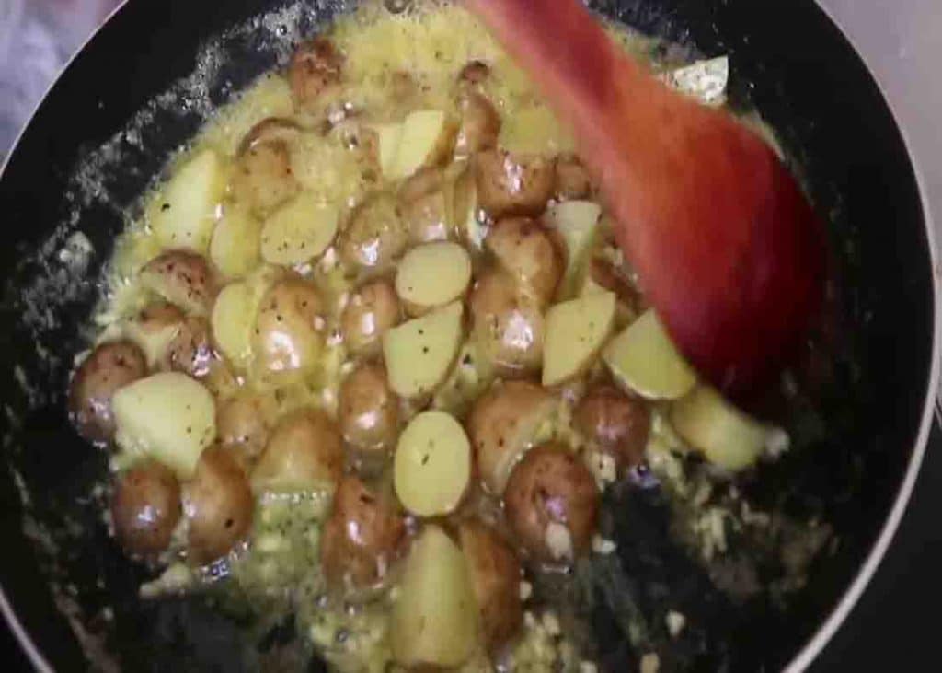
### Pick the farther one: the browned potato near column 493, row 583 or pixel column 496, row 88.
Pixel column 496, row 88

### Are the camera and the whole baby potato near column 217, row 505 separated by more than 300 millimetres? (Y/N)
Y

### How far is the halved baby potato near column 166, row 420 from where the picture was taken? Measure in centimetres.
54.5 centimetres

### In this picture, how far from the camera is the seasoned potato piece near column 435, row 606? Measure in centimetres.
49.8 centimetres

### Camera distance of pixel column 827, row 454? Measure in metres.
0.527 metres

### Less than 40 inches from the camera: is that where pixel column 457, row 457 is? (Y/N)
Y

